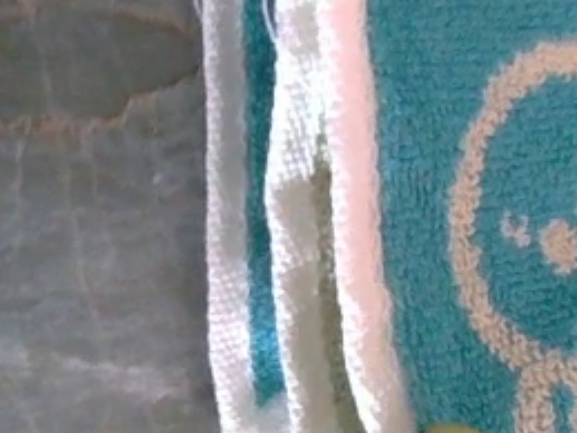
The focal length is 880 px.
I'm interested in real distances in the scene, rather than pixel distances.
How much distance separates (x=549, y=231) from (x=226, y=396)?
57 millimetres

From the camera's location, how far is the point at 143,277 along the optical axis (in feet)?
0.462

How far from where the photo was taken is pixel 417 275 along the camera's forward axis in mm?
102

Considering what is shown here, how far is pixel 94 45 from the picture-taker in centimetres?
12.8

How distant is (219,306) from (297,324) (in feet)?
0.089

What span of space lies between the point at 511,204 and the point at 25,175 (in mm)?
69

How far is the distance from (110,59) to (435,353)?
0.208 feet

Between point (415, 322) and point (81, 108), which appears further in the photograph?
point (81, 108)

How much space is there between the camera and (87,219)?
0.444 feet

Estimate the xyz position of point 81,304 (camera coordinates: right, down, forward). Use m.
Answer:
(-0.031, 0.013, 0.139)

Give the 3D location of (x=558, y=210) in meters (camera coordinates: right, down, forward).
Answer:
(0.035, -0.001, 0.111)

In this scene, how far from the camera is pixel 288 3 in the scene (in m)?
0.106

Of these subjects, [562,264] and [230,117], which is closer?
[562,264]

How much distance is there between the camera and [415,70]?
4.12 inches

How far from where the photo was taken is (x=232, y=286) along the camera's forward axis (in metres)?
0.136

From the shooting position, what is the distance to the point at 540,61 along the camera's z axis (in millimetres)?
112

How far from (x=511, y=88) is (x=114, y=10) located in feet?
0.187

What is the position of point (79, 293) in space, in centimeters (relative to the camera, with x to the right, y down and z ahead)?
(-3.1, 1.1, 13.9)

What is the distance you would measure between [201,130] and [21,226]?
0.029 metres

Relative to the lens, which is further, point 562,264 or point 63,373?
point 63,373

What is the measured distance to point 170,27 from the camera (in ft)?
0.425
